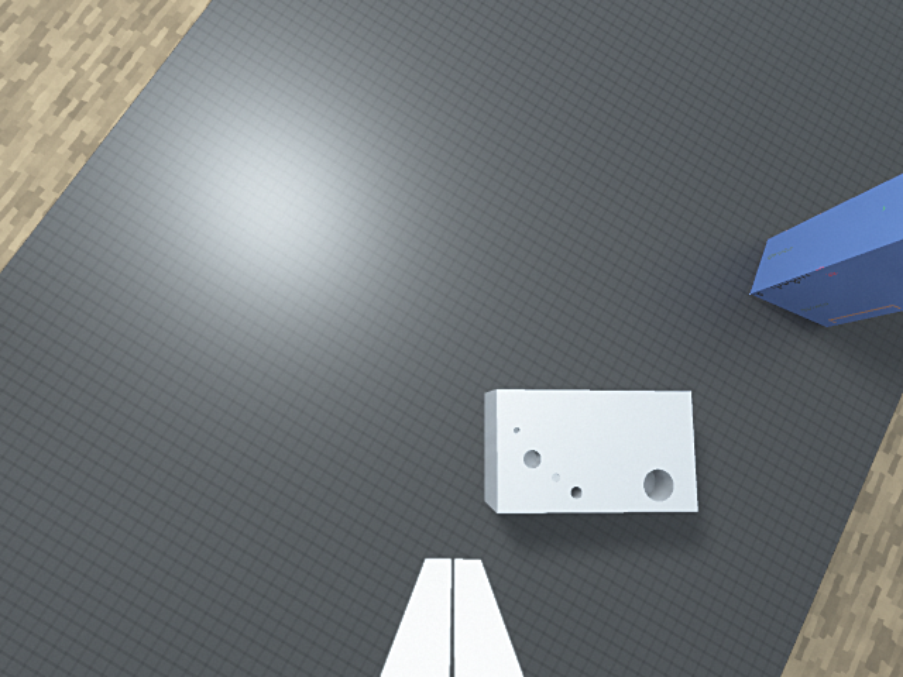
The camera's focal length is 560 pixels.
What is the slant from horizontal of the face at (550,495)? 0 deg.
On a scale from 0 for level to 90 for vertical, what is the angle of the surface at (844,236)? 90 deg.
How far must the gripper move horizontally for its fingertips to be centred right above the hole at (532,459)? 7 centimetres.
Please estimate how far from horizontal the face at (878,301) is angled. 90 deg.
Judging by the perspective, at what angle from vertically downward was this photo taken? 10 deg.
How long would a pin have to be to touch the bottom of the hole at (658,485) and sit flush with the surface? 3 centimetres.
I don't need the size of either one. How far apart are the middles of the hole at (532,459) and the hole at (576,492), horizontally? 4 centimetres.
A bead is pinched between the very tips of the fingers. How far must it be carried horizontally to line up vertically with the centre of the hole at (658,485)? 15 centimetres.
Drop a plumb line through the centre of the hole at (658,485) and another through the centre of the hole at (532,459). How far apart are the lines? 9 centimetres.
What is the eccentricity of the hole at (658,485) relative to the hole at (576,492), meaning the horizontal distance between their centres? 6 centimetres.
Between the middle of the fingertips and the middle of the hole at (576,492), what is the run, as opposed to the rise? 10 centimetres.
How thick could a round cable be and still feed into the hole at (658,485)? 2 centimetres.
